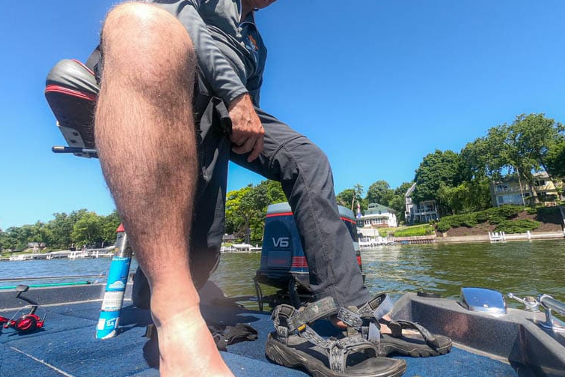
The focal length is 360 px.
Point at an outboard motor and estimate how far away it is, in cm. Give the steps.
Pixel: (291, 252)
Opposite edges: (260, 303), (338, 206)
Size in the image = √((338 − 260)² + (303 − 206)²) = 124 px
Physical size ≈ 60.1 cm
Depth = focal length × physical size ÷ size in the image = 360 × 60.1 ÷ 124 = 174.5 cm
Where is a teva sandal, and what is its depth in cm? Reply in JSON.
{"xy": [328, 352], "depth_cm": 65.0}
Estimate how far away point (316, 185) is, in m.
0.89
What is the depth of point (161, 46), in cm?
58.1
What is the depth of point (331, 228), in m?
0.85
